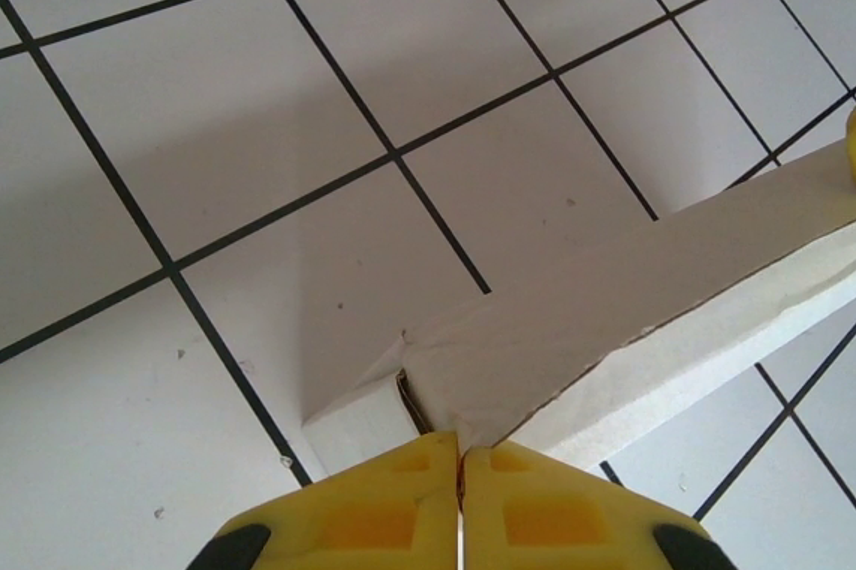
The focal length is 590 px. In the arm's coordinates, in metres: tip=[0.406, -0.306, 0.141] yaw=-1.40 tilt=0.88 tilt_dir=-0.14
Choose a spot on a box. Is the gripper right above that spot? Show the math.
Box: at (677, 302)
Where the gripper would land: (330, 466)
Gap right in the picture ≈ 0.037 m
Gap up in the picture ≈ 0.026 m
Picture right, in the arm's axes = (cos(yaw), sin(yaw)) = (cos(-1.40), sin(-1.40)) = (0.170, -0.985)
Picture up, in the arm's axes = (-sin(yaw), cos(yaw)) = (0.985, 0.170)
Move = gap right · picture right + gap up · picture up = 0.037 · (0.170, -0.985) + 0.026 · (0.985, 0.170) = (0.032, -0.032) m
Goal = tip + move = (0.406, -0.306) + (0.032, -0.032) = (0.438, -0.338) m
Distance to move = √(0.032² + (-0.032)²) = 0.045 m
Lined up (within 0.02 m)? 0.045 ≥ 0.02, so no
